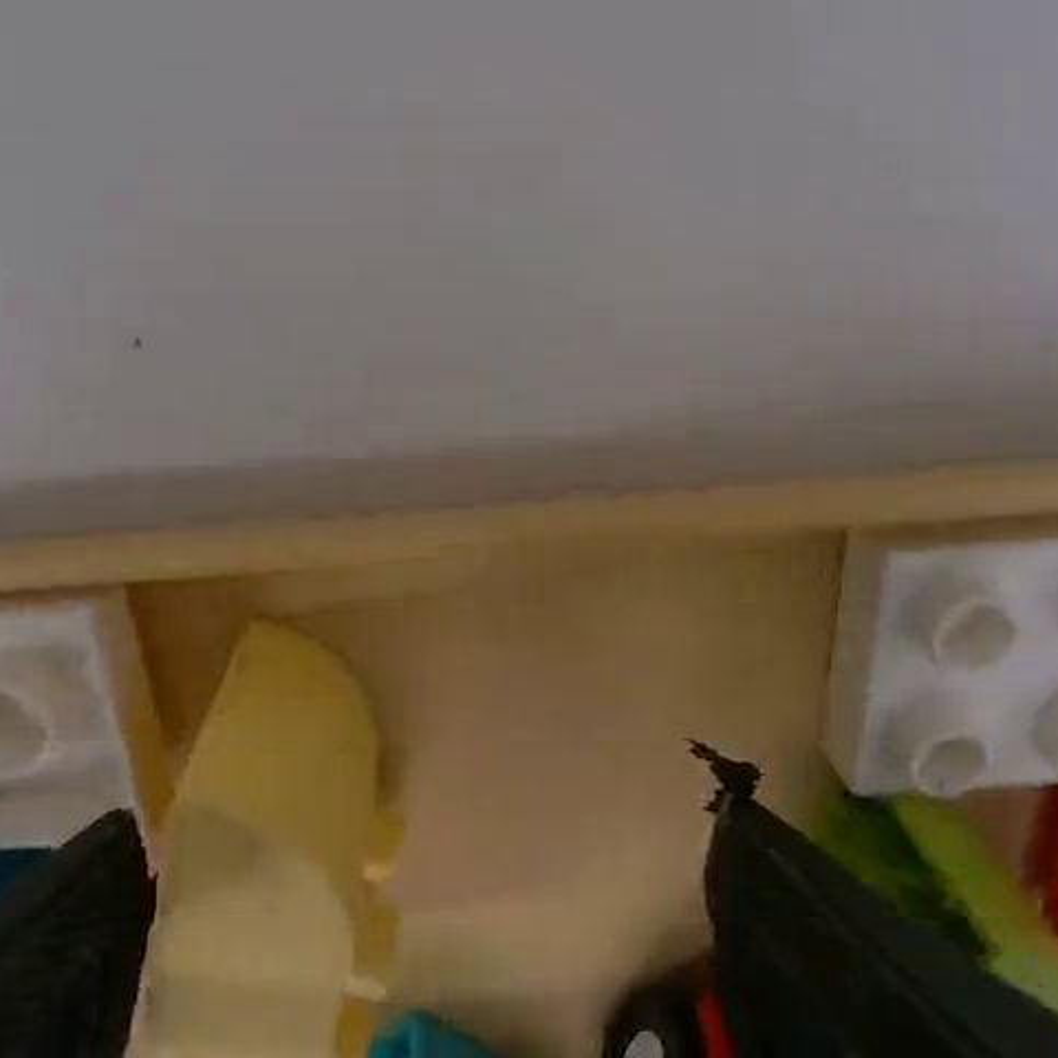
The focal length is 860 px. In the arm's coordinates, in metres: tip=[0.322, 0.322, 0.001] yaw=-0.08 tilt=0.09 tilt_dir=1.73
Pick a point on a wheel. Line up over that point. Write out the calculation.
Wheel: pixel (655, 1023)
Going straight down, the gripper lands at: (429, 746)
Gap right in the picture ≈ 0.031 m
Gap up in the picture ≈ -0.042 m
Picture right, in the arm's axes = (cos(yaw), sin(yaw)) = (cos(-0.08), sin(-0.08)) = (0.997, -0.080)
Picture up, in the arm's axes = (-sin(yaw), cos(yaw)) = (0.080, 0.997)
Move = gap right × picture right + gap up × picture up = 0.031 × (0.997, -0.080) + (-0.042) × (0.080, 0.997) = (0.028, -0.044) m
New position = tip + move = (0.322, 0.322) + (0.028, -0.044) = (0.350, 0.278) m
Length of the move = √(0.028² + (-0.044)²) = 0.052 m
Lined up before the move (within 0.02 m)? 0.052 ≥ 0.02, so no
